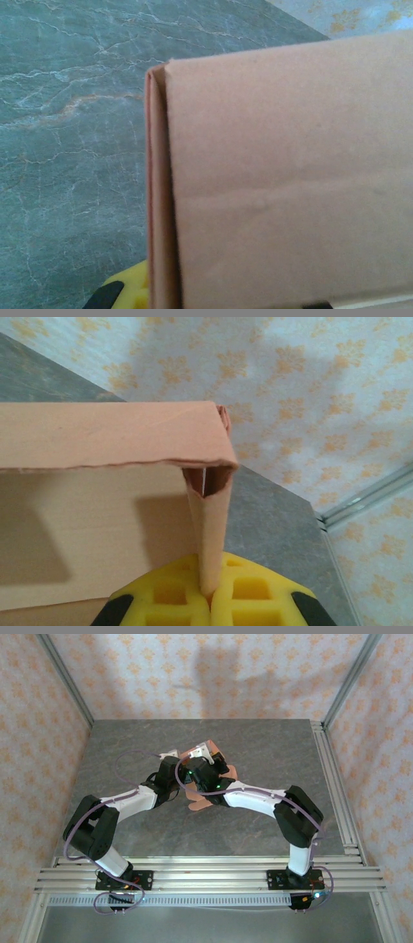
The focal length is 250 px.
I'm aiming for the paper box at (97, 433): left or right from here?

left

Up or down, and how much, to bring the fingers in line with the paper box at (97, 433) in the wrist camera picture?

5 centimeters up

